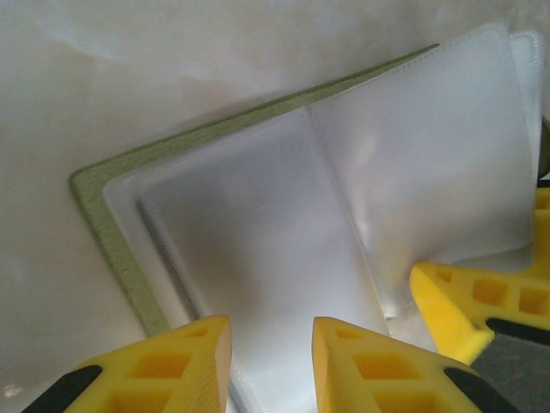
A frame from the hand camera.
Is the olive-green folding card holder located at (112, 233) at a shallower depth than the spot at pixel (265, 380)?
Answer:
Yep.
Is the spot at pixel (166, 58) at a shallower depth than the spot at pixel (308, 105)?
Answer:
Yep.
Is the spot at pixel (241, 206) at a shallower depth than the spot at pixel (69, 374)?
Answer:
Nope.
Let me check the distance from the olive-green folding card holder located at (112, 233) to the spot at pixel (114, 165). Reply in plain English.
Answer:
My estimate is 20 millimeters.
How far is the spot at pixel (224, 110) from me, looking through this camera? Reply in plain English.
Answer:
That's 112 millimeters.
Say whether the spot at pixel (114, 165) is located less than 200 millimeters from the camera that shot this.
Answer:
Yep.
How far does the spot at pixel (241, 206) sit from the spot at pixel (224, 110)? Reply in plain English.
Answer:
approx 33 millimeters
